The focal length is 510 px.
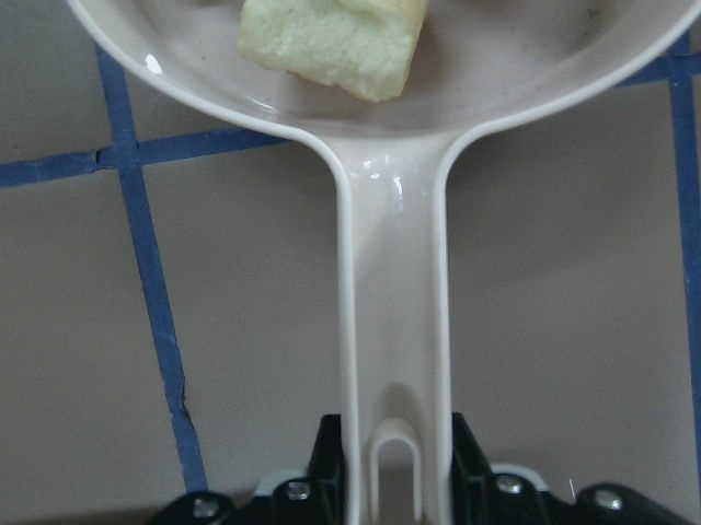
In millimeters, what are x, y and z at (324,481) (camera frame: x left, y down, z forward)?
(6, 49, 114)

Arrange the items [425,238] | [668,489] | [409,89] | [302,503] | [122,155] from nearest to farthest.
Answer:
[302,503], [425,238], [409,89], [122,155], [668,489]

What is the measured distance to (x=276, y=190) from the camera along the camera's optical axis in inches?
8.72

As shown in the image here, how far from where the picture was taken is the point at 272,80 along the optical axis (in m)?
0.196

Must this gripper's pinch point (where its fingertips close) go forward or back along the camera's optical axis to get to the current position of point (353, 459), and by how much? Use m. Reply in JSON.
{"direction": "back", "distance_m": 0.035}

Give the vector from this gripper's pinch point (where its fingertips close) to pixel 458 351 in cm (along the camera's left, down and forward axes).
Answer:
(-3.6, -1.7, 7.1)

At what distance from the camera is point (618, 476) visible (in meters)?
0.239

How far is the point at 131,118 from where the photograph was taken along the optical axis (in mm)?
217

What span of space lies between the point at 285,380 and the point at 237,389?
0.022 meters

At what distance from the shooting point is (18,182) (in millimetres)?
219

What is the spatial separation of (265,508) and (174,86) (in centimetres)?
12.3

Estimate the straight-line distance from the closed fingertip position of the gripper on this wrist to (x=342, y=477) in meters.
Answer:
0.046

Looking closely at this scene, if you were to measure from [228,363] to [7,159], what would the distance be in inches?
5.10

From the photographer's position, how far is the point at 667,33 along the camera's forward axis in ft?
0.485

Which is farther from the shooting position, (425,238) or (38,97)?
(38,97)

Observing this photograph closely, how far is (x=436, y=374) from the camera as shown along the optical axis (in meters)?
0.137

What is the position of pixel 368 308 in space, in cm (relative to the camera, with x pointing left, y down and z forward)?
(-0.4, 1.3, 14.0)

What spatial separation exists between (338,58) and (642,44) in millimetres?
93

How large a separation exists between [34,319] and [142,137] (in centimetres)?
9.5

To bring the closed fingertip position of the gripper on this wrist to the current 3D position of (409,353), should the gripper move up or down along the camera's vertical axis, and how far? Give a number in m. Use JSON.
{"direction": "up", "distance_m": 0.033}

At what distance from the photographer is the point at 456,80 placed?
7.66 inches

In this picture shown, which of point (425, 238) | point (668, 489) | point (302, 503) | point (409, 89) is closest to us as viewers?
point (302, 503)

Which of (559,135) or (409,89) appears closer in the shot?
(409,89)

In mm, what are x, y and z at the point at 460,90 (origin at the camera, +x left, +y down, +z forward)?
(-41, -65, 193)

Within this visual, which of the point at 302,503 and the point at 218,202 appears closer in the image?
the point at 302,503

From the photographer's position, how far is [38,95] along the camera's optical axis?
215 mm

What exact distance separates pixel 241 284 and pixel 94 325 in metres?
0.068
